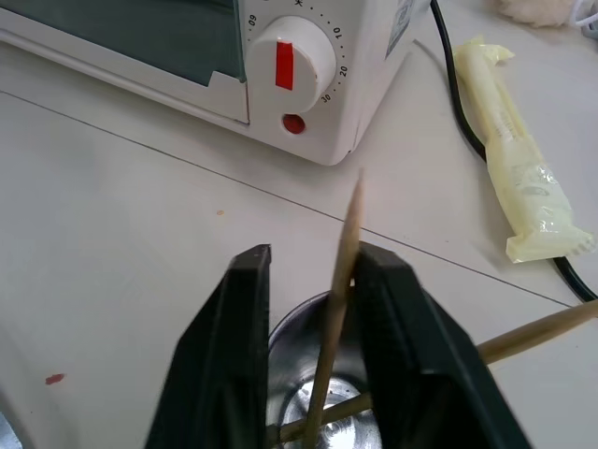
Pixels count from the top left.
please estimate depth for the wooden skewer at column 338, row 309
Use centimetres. Approximately 9.3 cm.
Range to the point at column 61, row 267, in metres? Roughly 0.199 m.
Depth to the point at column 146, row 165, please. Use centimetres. Close to 24.9 cm.
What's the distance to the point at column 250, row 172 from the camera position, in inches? Estimated at 9.8 in.
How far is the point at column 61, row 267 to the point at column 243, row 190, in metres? About 0.112 m apart.
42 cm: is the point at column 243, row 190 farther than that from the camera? no
